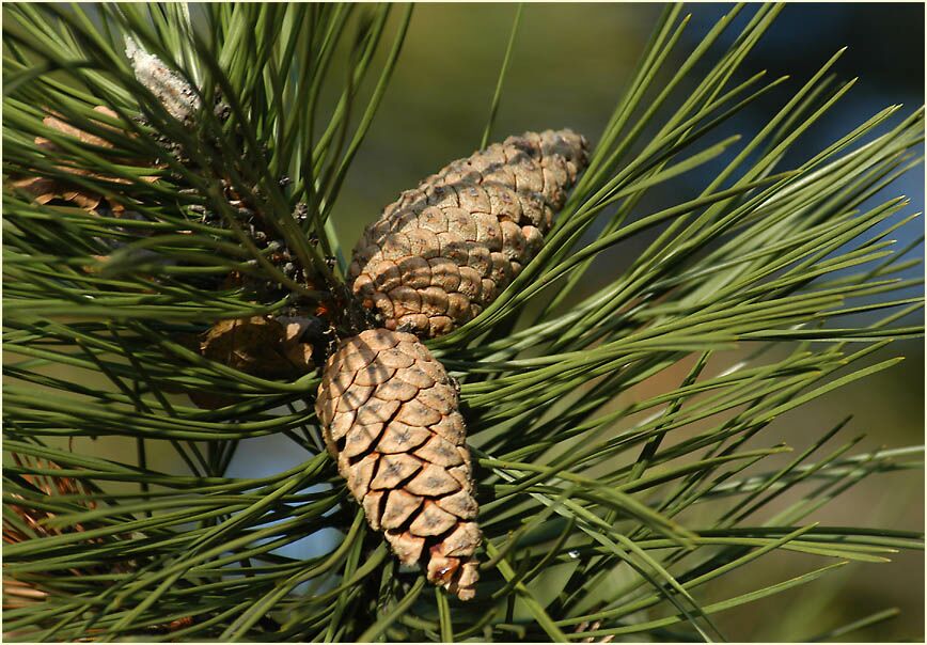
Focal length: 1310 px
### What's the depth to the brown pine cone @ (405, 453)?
29.9 cm

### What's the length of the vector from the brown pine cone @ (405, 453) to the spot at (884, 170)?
14.5 cm

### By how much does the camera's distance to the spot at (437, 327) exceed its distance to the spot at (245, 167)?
5.1 cm

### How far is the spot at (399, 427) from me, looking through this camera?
30.1 cm

